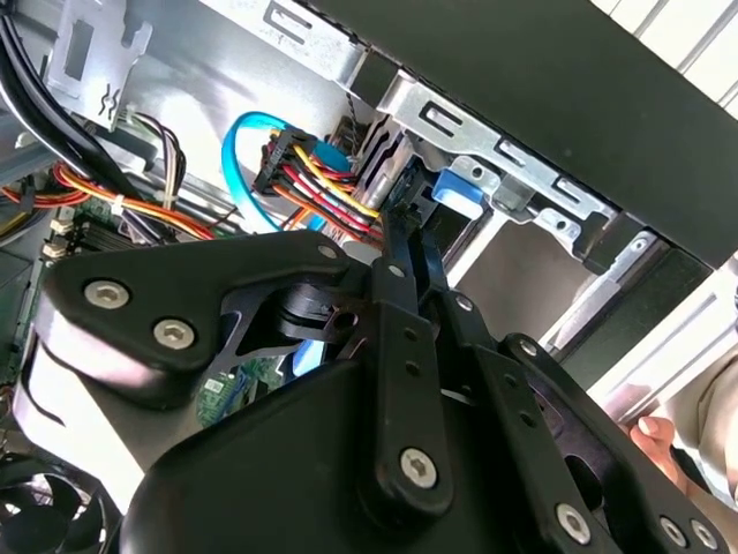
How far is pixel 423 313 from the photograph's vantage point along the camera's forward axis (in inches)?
5.16

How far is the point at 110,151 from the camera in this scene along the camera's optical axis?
11.11 inches

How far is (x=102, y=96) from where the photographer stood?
0.222 meters

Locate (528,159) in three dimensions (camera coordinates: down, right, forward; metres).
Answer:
(-0.033, 0.047, 0.132)

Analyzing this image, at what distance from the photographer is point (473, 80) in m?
0.118

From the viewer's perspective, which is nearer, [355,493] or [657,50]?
[355,493]

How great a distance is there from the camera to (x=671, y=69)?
118 millimetres

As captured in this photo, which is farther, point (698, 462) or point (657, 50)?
point (698, 462)

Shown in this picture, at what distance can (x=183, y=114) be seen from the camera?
0.934 ft

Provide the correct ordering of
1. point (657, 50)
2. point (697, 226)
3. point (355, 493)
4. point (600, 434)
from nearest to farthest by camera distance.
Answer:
point (355, 493)
point (600, 434)
point (697, 226)
point (657, 50)

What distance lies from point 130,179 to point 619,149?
0.275 m

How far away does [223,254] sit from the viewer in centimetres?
9.3

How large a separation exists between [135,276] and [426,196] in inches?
4.06

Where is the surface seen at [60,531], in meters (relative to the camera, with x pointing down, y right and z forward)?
(0.180, -0.215, 0.316)

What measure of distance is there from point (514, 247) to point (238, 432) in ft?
0.707

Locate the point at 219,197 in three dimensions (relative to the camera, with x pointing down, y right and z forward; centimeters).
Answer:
(-5.3, -10.2, 31.3)

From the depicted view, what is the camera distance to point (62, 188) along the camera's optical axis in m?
0.267

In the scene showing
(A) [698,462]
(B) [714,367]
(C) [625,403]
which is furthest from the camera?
(A) [698,462]

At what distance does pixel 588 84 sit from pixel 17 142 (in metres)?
0.253

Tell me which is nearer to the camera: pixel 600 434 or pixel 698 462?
pixel 600 434

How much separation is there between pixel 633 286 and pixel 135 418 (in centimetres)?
15.0

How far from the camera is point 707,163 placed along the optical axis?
0.426ft
